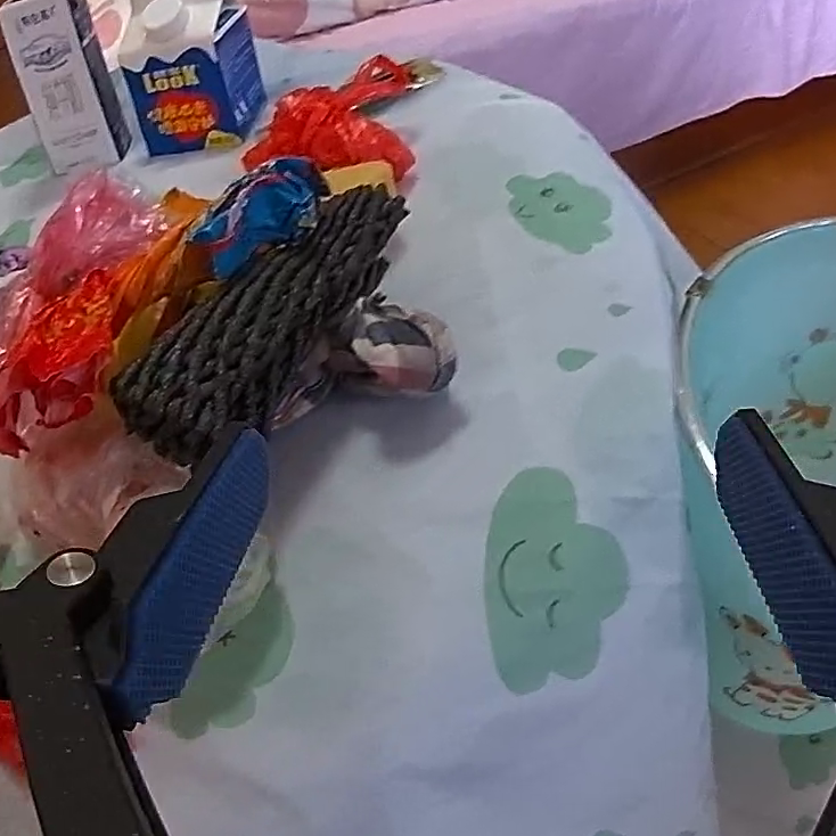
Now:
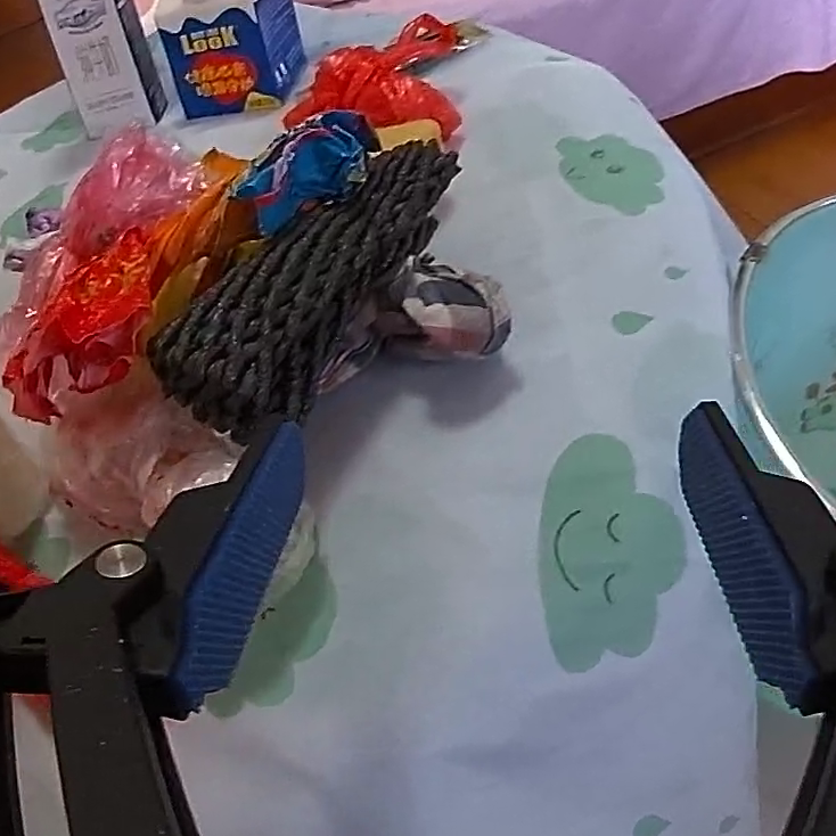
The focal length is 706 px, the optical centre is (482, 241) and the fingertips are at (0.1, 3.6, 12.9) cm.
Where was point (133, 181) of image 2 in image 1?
[96, 224]
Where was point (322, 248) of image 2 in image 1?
[275, 291]
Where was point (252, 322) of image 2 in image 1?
[207, 363]
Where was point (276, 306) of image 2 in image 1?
[230, 347]
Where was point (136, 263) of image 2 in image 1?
[98, 304]
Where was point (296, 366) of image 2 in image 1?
[251, 404]
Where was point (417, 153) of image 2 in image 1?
[366, 197]
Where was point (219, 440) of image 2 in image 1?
[179, 473]
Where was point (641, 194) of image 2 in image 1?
[588, 232]
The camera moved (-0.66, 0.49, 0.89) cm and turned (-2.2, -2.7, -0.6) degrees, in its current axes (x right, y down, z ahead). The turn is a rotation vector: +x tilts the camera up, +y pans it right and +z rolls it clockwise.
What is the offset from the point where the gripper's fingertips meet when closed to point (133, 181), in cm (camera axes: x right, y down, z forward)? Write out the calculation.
In image 1: (96, 224)
Lens distortion: too large to triangulate
Depth by eye ≈ 23.7 cm
Right of the camera ≈ -12.9 cm
Down from the camera ≈ -2.2 cm
From the fingertips = (right, down, depth) − fingertips = (-12.9, -2.2, 23.7) − (0.1, 3.6, 12.9) = (-13.0, -5.8, 10.8) cm
Between the fingers? no
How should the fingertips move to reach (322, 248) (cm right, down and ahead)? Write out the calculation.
In image 1: (275, 291)
Lens distortion: too large to triangulate
Depth by eye ≈ 20.4 cm
Right of the camera = (x − centre x) × depth / focal length = (322 − 482) × 20.4 / 706 = -4.6 cm
Down from the camera = (y − centre y) × depth / focal length = (248 − 241) × 20.4 / 706 = 0.2 cm
From the fingertips = (right, down, depth) − fingertips = (-4.6, 0.2, 20.4) − (0.1, 3.6, 12.9) = (-4.7, -3.4, 7.5) cm
Between the fingers? no
